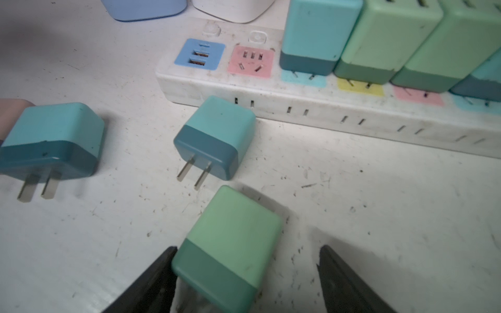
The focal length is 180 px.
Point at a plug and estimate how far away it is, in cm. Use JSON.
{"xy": [51, 147], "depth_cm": 10.5}
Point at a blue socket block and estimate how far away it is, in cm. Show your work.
Position in the image: (201, 53)
Edge pixels: (180, 51), (220, 57)
Span in the image = √((220 - 180)² + (57 - 51)²) = 40 px
Real span ≈ 3.4 cm
Depth = focal length · real span / span in the image = 180 · 3.4 / 40 = 15.3 cm
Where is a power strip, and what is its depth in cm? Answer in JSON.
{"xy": [387, 111], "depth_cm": 12.3}
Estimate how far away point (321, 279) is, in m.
0.09
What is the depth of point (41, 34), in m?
0.20
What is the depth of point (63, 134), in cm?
10.9
